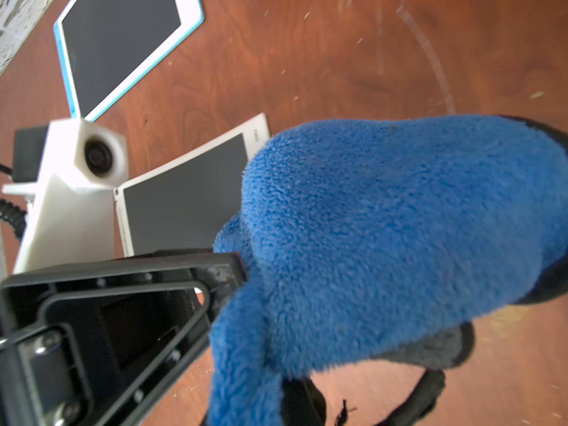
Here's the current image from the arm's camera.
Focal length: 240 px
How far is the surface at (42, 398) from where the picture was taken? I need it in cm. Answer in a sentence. The surface at (42, 398) lies at roughly 7.6 cm from the camera.
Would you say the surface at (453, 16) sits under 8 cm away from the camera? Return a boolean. false
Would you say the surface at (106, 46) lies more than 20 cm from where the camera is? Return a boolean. true
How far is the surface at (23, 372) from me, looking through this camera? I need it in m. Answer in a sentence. The depth of the surface at (23, 372) is 0.075 m.
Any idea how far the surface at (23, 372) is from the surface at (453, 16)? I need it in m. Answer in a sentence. Measured in 3D, the distance from the surface at (23, 372) to the surface at (453, 16) is 0.285 m.
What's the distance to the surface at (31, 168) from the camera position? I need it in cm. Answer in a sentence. The surface at (31, 168) appears at a camera distance of 11.2 cm.
